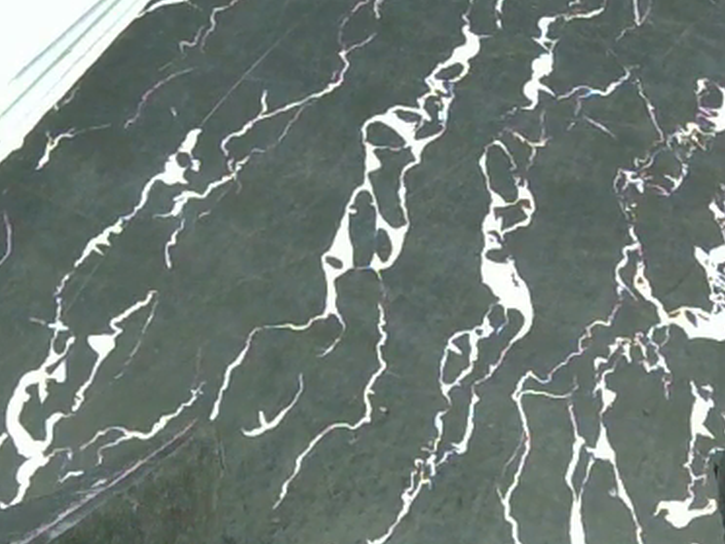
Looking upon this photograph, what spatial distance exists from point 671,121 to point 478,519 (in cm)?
20.3

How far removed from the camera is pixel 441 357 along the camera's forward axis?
0.293 m

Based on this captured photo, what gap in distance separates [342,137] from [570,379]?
0.128m

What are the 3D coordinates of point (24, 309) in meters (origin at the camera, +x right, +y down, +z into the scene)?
(-0.107, 0.013, 0.285)

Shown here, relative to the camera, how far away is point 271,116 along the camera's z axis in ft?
1.106

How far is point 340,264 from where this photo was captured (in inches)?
12.11

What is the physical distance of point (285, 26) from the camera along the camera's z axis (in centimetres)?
36.2

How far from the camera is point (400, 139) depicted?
34.0 centimetres

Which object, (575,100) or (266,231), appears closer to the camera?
(266,231)

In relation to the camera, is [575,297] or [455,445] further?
[575,297]

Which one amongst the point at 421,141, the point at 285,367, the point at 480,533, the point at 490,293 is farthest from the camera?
the point at 421,141

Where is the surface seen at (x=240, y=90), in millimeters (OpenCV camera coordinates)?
(-45, -69, 341)

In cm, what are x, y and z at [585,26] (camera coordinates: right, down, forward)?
(10.3, -11.2, 38.6)

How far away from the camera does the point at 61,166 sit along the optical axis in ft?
1.030

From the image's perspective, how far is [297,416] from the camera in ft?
0.908

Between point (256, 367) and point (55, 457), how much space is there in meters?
0.065

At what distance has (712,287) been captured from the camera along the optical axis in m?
0.323

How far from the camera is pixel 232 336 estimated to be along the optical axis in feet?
0.947

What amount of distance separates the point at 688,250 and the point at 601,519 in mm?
122

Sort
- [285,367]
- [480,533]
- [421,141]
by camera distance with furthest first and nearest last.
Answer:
[421,141], [285,367], [480,533]

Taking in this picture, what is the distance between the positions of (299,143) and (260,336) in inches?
3.26

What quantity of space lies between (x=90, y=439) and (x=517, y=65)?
22.9cm

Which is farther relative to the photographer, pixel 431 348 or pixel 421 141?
pixel 421 141
